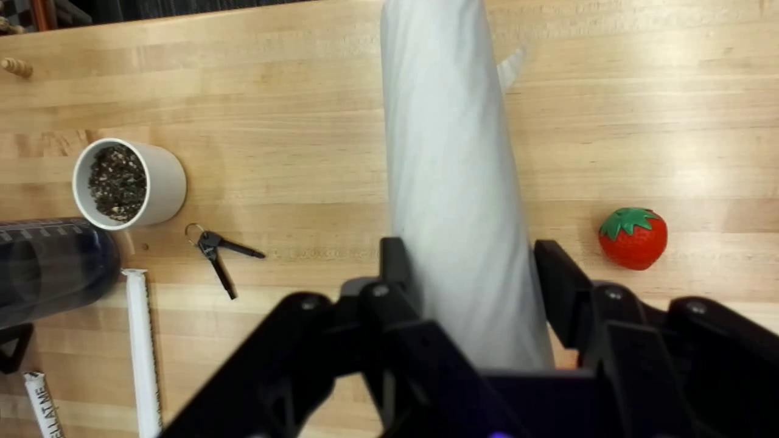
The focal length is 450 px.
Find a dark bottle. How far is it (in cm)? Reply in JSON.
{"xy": [58, 251], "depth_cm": 39.1}
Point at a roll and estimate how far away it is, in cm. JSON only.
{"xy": [455, 207], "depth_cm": 15.2}
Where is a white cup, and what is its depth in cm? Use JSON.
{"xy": [166, 178], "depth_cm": 40.1}
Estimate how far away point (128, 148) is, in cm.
40.0
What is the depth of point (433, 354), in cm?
9.1
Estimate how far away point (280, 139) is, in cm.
41.2
